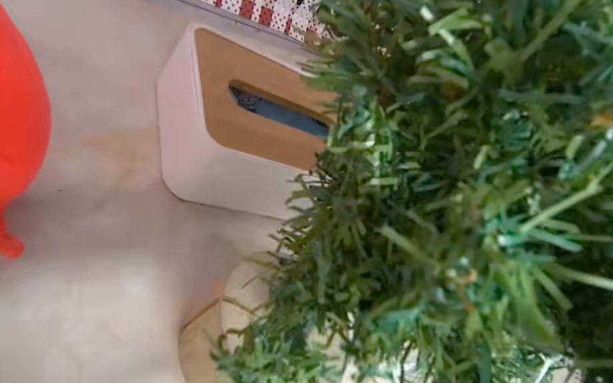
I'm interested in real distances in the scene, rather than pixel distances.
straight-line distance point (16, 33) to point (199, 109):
10.8cm.
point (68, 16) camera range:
36.0cm.
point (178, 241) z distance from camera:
31.8cm.
